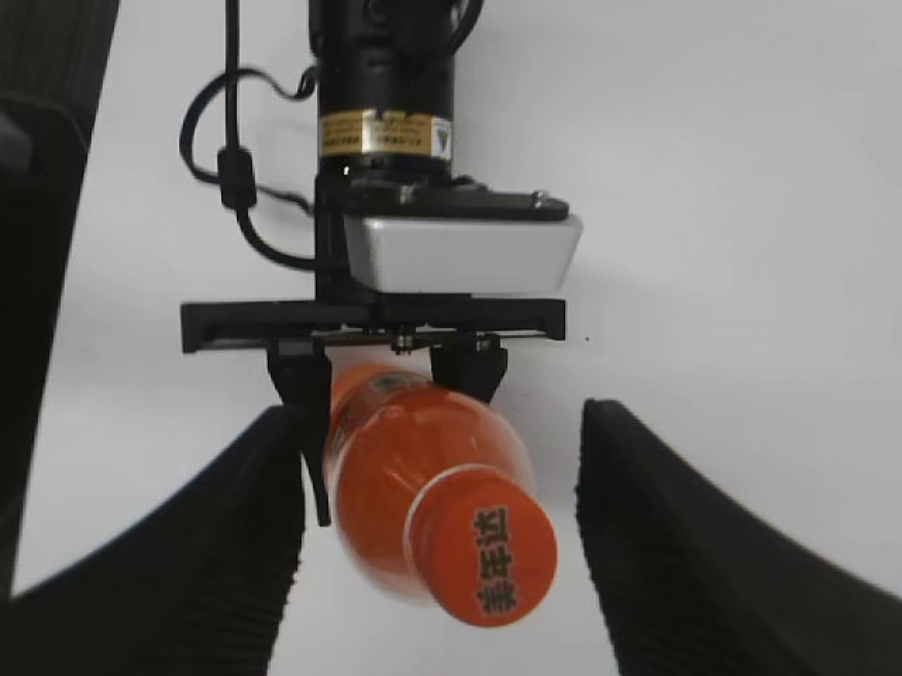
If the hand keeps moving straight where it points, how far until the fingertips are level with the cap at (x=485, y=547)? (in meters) Roughly 0.011 meters.
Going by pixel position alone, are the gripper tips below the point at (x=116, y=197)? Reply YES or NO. YES.
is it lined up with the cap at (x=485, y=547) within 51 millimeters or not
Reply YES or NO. YES.
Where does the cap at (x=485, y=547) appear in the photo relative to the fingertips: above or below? Below.
